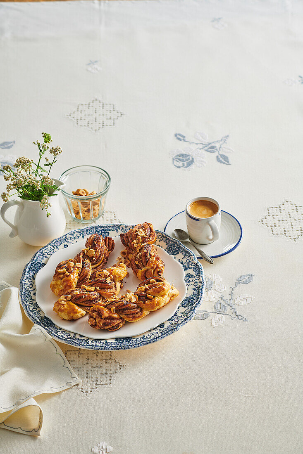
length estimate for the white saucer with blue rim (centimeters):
13.8
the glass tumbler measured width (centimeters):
8.6
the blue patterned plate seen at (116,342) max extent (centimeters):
29.1
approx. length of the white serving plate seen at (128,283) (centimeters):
23.5
